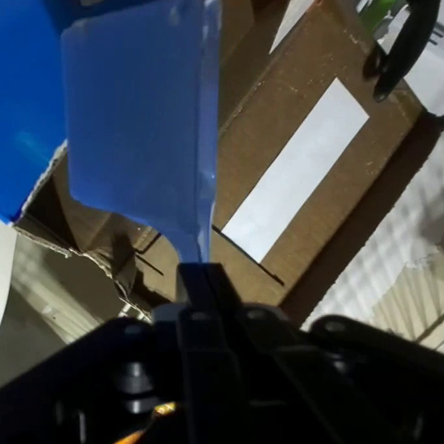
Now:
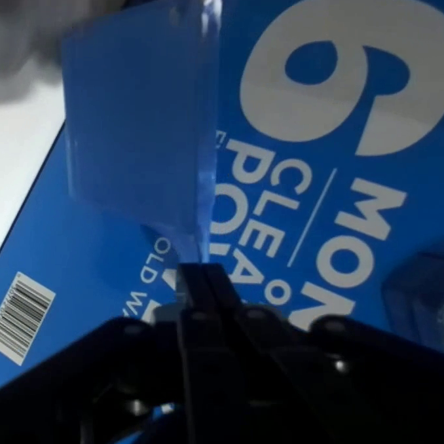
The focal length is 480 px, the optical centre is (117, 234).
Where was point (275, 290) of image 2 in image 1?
out of view
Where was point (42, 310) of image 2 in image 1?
out of view
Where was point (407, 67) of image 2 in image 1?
out of view
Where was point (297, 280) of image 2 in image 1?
out of view
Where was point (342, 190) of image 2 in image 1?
out of view
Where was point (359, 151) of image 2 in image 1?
out of view
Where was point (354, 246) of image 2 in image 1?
out of view
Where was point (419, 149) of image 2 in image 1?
out of view
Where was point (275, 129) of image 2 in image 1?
out of view
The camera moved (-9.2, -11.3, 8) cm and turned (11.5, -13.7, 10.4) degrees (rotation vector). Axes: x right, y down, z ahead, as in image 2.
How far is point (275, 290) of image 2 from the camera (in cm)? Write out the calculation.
Match in image 1: out of view, so can't triangulate
Depth: about 19.3 cm
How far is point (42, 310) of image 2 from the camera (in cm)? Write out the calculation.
Match in image 1: out of view, so can't triangulate
Depth: about 23.8 cm
